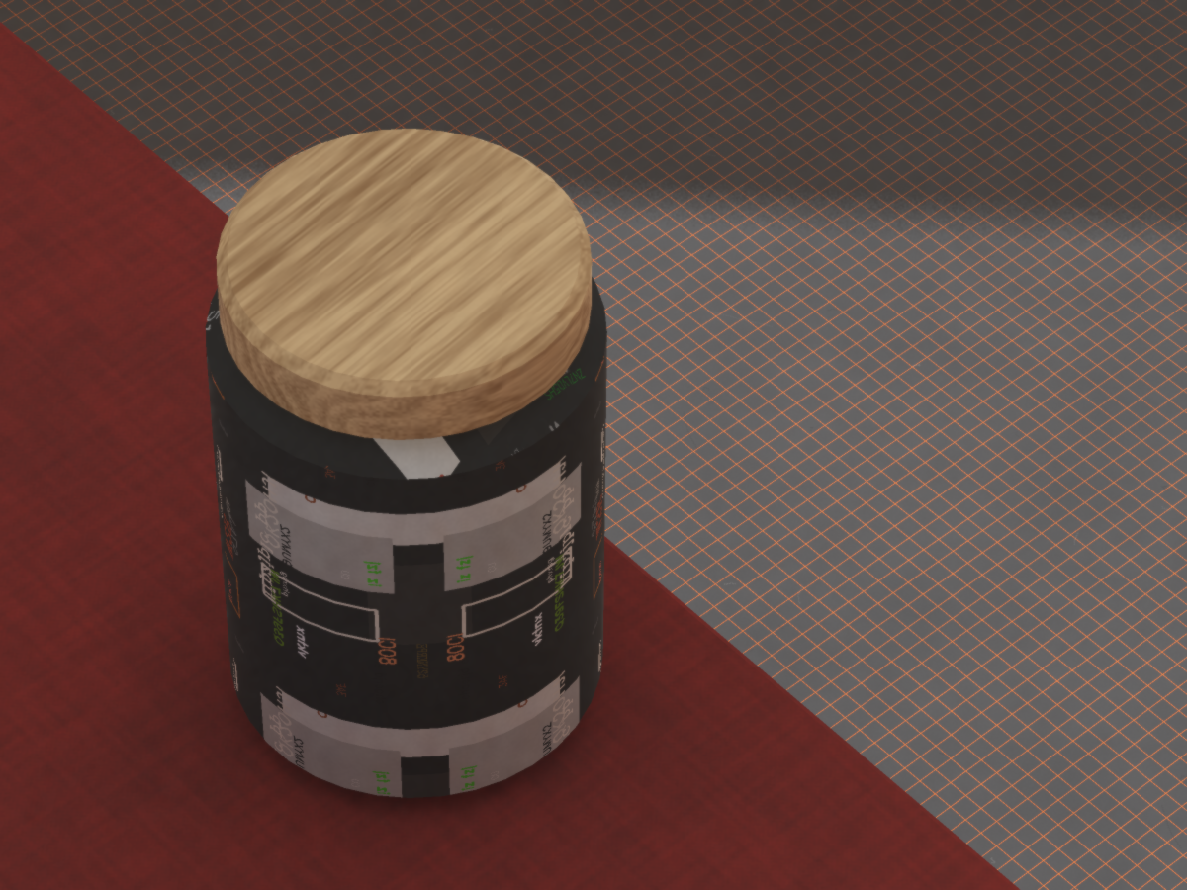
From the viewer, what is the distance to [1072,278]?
200.7 centimetres

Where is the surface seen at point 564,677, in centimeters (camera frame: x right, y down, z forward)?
(-0.5, 4.4, 89.3)

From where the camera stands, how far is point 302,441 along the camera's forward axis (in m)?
0.83

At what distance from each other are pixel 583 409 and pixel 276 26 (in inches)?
50.52

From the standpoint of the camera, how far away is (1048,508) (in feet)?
6.30

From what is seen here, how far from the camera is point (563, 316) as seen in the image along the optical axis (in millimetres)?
830

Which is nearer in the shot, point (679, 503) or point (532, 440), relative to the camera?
point (532, 440)

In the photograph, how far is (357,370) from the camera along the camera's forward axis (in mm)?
820

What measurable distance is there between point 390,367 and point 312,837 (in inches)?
4.65

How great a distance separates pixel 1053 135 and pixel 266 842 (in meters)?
1.21

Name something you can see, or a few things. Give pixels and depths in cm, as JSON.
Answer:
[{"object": "jar", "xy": [410, 461], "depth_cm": 83.0}]

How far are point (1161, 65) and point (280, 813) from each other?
1.25 meters

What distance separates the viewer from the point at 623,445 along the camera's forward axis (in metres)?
1.94

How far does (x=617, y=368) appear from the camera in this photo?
1.97 m

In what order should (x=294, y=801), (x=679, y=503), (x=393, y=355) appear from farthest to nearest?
(x=679, y=503) > (x=294, y=801) > (x=393, y=355)

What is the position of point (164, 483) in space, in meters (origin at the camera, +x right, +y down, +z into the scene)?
(-0.086, 0.008, 0.958)

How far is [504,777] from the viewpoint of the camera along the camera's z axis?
900 millimetres

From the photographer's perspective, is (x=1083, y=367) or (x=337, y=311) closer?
(x=337, y=311)
